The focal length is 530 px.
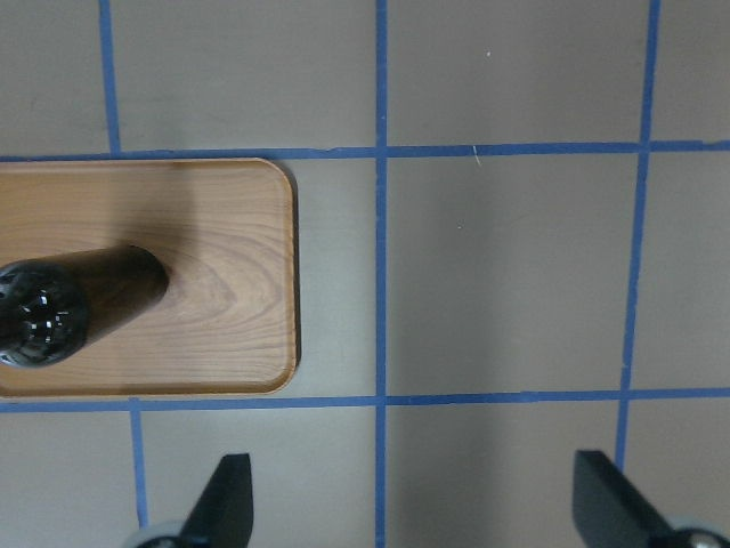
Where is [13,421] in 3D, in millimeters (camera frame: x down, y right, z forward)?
(146, -355, 526)

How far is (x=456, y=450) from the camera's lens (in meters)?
0.54

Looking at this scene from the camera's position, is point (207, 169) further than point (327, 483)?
No

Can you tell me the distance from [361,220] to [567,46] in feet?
0.80

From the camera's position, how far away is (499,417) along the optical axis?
0.53 meters

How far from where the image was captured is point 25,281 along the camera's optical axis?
33.1 cm

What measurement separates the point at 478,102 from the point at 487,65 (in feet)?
0.11

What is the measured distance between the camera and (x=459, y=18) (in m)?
0.47

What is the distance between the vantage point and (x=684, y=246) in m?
0.51

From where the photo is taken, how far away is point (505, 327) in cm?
51.6

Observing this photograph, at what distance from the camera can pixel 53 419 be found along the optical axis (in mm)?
526

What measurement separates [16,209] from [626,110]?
1.878 ft

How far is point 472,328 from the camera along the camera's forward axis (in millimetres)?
516

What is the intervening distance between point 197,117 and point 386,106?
0.17 m

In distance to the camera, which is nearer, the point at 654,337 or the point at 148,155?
the point at 148,155

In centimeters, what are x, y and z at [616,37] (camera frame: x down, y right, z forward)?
(-21.5, 22.3, 47.4)

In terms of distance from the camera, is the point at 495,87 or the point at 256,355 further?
the point at 256,355

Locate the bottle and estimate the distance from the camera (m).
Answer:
(70, 315), 0.344 m
